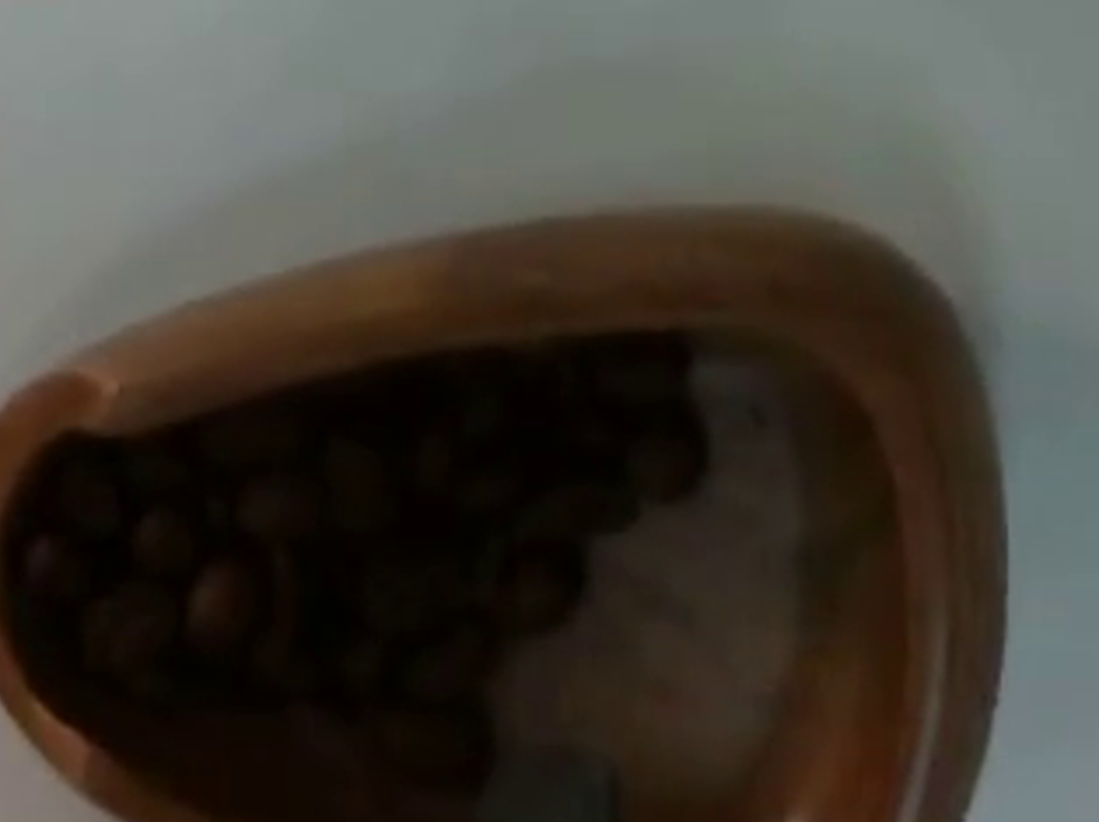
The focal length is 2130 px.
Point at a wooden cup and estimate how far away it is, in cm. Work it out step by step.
Location: (876, 575)
Opposite edges: (43, 377), (988, 730)
Size in the image = √((988 - 43)² + (730 - 377)²) = 1009 px
Actual size ≈ 8.5 cm
Depth = focal length × actual size / size in the image = 2130 × 8.5 / 1009 = 17.9 cm
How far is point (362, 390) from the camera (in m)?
0.191
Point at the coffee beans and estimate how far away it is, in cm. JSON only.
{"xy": [316, 540], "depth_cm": 19.3}
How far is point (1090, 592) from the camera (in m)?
0.199
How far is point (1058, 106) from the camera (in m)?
0.193
